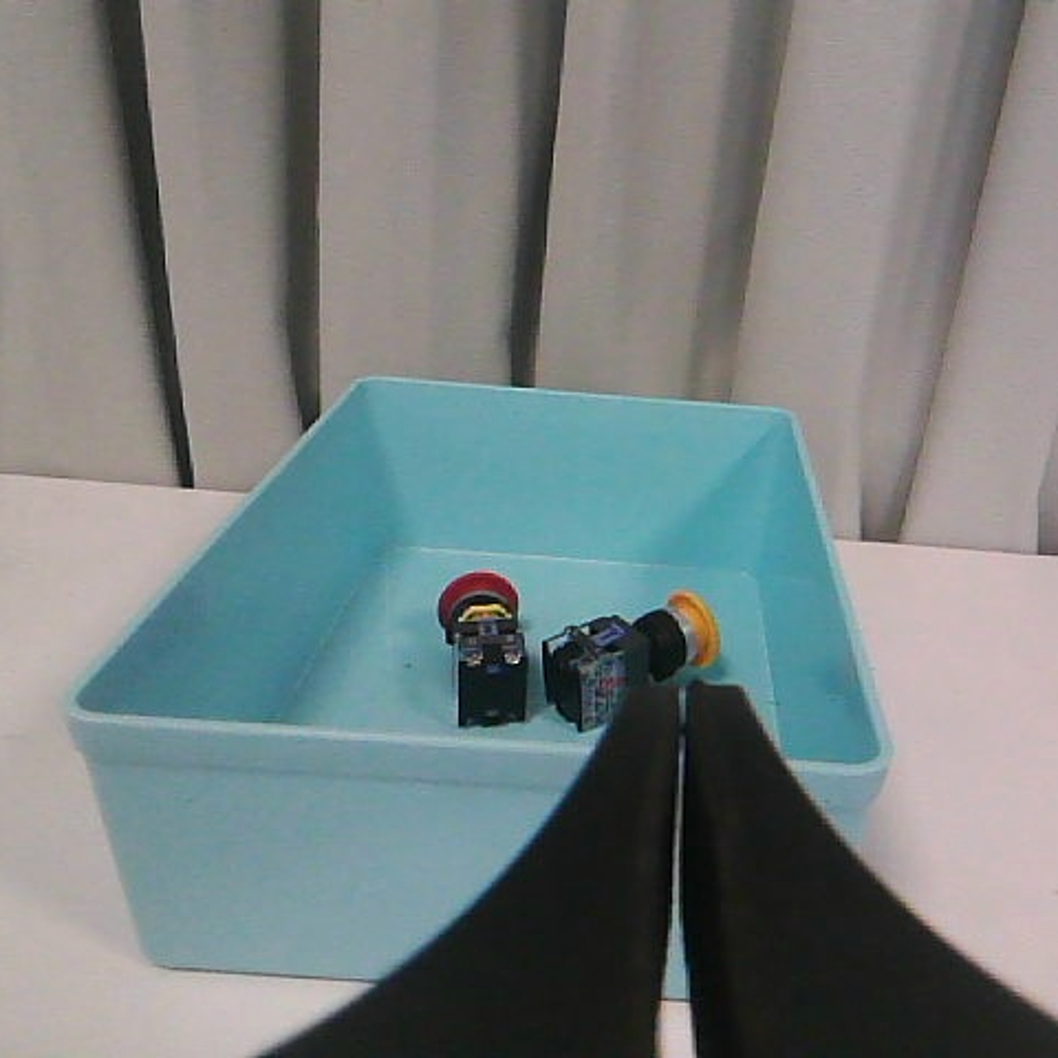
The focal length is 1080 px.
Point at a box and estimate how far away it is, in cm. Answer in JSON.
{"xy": [305, 816], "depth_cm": 31.3}
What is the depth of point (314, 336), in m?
0.64
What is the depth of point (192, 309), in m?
0.61
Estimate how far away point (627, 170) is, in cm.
57.2
